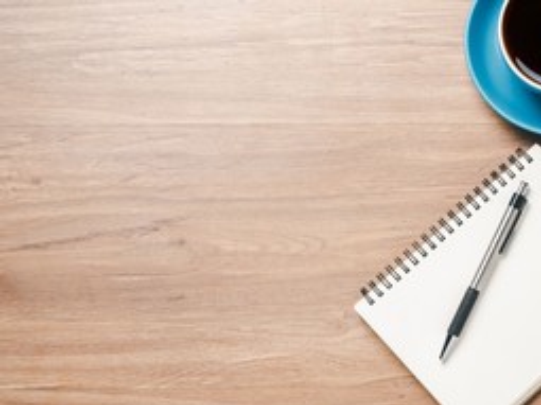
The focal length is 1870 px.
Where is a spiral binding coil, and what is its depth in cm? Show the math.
Position in the image: (444, 225)
Endpoints: (365, 300), (527, 153)
Size in the image = √((527 - 365)² + (300 - 153)²) = 219 px
True size ≈ 16.1 cm
Distance = focal length × true size / size in the image = 1870 × 16.1 / 219 = 137.5 cm
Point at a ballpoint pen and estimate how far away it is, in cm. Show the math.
Position in the image: (486, 263)
Endpoints: (440, 359), (527, 183)
Size in the image = √((527 - 440)² + (359 - 183)²) = 196 px
True size ≈ 14.4 cm
Distance = focal length × true size / size in the image = 1870 × 14.4 / 196 = 137.4 cm
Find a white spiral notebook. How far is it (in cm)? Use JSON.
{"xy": [516, 293], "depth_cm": 137.7}
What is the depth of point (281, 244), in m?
1.384
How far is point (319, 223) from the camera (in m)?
1.384
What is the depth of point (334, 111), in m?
1.384
